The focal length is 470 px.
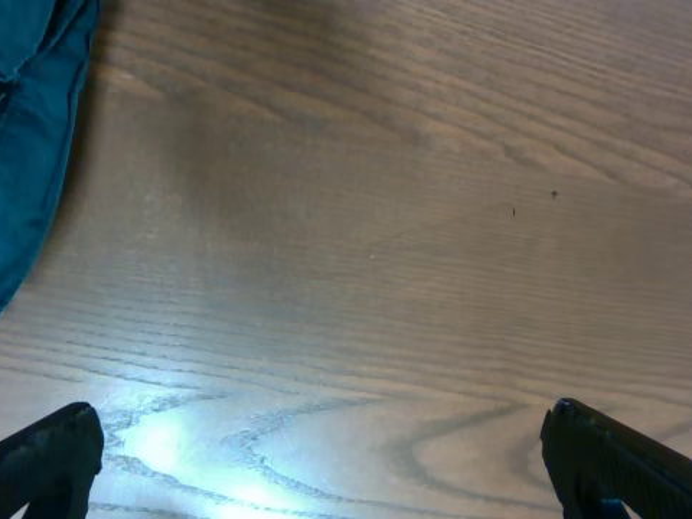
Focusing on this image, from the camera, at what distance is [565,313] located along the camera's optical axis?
37.0cm

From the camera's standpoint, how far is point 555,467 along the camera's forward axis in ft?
0.307

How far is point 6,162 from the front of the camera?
0.218 meters

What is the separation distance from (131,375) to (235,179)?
0.458 feet

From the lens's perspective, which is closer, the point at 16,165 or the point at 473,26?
the point at 16,165

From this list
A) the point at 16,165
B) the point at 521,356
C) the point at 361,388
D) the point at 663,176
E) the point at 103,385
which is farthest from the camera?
the point at 663,176

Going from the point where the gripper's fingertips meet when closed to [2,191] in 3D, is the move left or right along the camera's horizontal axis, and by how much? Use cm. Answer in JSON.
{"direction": "left", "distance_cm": 16.1}

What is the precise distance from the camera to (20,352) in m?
0.267

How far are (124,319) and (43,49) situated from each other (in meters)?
0.154

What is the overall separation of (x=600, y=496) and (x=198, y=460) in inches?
10.62

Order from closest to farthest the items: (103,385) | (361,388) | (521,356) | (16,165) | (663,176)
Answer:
(16,165)
(103,385)
(361,388)
(521,356)
(663,176)

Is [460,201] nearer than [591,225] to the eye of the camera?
Yes

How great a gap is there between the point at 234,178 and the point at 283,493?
21.3 centimetres

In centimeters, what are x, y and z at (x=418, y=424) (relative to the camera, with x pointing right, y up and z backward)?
(5.2, -11.8, -33.8)

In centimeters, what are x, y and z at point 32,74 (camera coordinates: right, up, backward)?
(-15.5, 9.2, -22.3)

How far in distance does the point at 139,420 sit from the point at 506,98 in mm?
340

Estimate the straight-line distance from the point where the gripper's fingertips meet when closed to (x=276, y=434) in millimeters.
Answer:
234

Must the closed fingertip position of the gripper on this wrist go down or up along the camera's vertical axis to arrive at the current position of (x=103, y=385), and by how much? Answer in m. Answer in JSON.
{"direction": "down", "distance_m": 0.044}

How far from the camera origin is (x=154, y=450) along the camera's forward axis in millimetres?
289

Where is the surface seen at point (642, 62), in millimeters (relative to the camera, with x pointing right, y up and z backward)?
(240, 159, -388)

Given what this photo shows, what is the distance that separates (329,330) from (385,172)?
0.116m

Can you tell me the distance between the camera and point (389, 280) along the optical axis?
33.0cm

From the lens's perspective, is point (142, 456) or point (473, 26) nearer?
point (142, 456)

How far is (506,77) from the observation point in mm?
354

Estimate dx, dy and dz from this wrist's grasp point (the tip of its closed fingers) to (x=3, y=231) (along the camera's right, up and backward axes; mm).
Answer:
(-163, 48, -126)

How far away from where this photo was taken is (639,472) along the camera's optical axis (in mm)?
70

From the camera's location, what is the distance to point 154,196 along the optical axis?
0.287 meters
